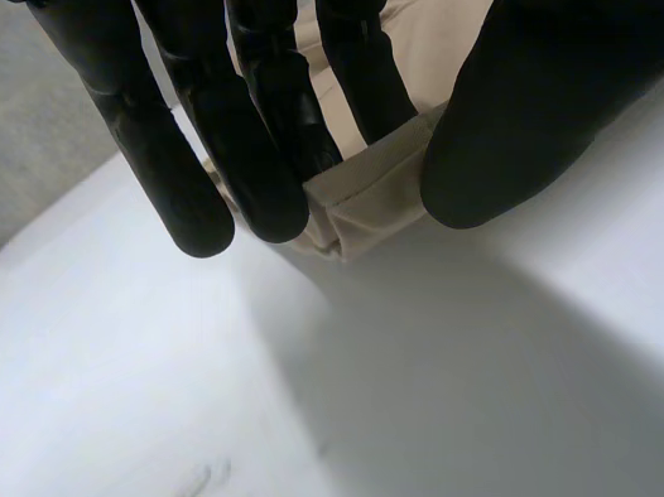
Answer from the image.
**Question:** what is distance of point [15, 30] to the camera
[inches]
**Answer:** 22.2 in

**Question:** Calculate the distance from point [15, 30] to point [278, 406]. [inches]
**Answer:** 23.5 in

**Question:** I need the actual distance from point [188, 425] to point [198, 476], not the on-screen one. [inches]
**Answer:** 1.1 in

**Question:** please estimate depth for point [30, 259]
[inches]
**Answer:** 21.2 in

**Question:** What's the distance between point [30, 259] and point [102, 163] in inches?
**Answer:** 6.9 in

